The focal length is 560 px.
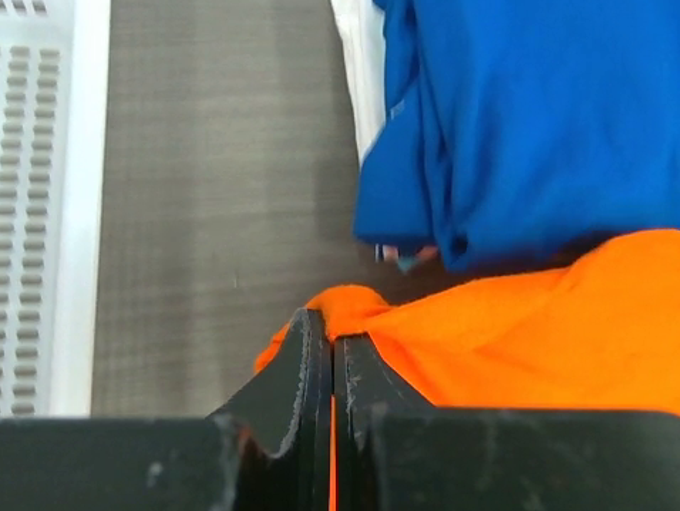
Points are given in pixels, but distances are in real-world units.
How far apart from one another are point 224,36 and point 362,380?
12.02 inches

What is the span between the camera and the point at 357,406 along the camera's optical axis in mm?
83

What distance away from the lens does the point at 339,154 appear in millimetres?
344

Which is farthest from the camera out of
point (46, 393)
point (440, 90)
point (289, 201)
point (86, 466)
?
point (289, 201)

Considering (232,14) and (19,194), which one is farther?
(232,14)

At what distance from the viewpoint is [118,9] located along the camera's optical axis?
0.337m

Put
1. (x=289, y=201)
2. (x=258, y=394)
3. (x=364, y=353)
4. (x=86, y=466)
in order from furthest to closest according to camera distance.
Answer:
1. (x=289, y=201)
2. (x=364, y=353)
3. (x=258, y=394)
4. (x=86, y=466)

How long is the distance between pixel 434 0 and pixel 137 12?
7.46 inches

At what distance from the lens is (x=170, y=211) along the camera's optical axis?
1.045 ft

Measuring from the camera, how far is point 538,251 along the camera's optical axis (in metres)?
0.250

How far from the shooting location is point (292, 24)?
14.00 inches

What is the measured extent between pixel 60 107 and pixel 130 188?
0.060 meters

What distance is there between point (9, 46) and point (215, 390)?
0.228 meters

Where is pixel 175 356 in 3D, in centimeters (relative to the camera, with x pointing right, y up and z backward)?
(-8.9, -5.5, -30.4)

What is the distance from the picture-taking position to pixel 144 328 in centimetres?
30.4

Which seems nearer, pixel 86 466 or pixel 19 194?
pixel 86 466

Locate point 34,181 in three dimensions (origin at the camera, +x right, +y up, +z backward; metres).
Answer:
(-0.167, 0.040, -0.304)

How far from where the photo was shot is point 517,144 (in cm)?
24.7

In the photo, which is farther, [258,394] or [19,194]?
[19,194]

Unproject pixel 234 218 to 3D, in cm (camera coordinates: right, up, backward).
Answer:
(-6.1, 2.1, -32.4)

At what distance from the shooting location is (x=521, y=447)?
1.31 inches

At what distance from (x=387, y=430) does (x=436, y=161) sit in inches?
8.84

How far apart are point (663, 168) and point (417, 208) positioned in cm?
13.0
